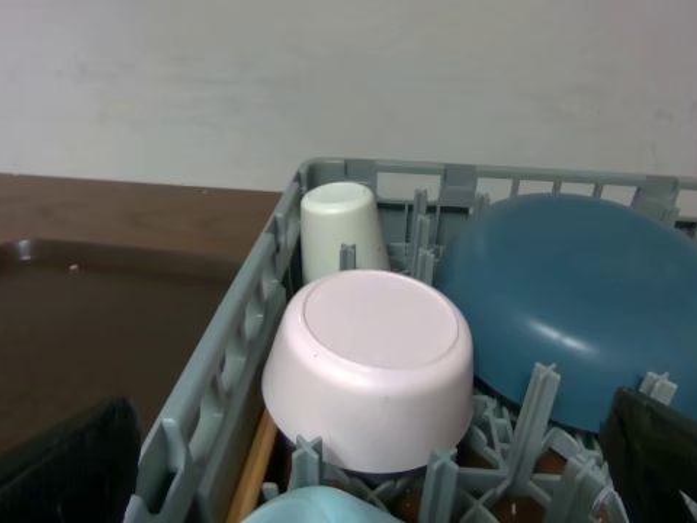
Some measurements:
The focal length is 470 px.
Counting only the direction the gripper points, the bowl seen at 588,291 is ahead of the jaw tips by 6.4 in.
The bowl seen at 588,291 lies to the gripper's right.
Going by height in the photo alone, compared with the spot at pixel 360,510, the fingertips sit higher.
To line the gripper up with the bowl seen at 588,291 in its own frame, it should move 5.0 in to the right and 2.2 in down.
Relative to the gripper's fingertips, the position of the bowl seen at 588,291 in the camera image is higher.
